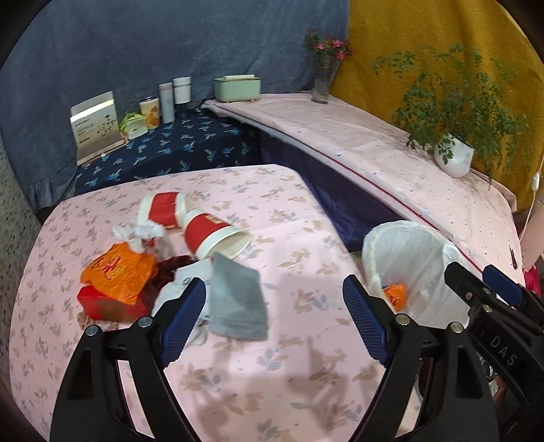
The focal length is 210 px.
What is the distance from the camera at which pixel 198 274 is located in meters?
0.206

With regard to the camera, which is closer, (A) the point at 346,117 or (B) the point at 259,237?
(B) the point at 259,237

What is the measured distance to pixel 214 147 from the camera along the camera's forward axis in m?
0.695

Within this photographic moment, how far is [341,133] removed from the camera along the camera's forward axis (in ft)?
2.036

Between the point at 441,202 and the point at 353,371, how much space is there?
440mm

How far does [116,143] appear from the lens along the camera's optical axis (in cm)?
57.2

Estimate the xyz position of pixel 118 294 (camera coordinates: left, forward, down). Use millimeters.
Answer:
(159, 163, 76)

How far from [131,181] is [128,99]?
454mm

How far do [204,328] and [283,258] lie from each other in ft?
0.472

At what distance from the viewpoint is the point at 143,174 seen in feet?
1.799

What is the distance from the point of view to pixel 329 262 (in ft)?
0.953

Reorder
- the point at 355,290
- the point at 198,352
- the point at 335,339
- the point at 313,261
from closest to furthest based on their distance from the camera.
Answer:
the point at 355,290 → the point at 198,352 → the point at 335,339 → the point at 313,261

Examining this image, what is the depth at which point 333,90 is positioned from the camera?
1044 millimetres

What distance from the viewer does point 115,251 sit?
20.5cm

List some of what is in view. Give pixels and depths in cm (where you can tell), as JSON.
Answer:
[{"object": "card", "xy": [95, 119]}, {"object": "red box", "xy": [105, 304], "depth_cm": 16.3}, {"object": "grey cloth", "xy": [238, 299], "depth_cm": 20.9}, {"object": "floral pink table", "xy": [272, 374], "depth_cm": 18.0}, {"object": "crumpled tissue", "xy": [136, 233], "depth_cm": 20.0}, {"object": "orange wrapper", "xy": [117, 272], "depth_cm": 18.4}]

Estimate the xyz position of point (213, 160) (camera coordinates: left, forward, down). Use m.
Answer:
(0.217, 0.723, -0.219)

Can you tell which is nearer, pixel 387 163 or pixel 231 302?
pixel 231 302

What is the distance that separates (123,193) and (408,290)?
2.262ft
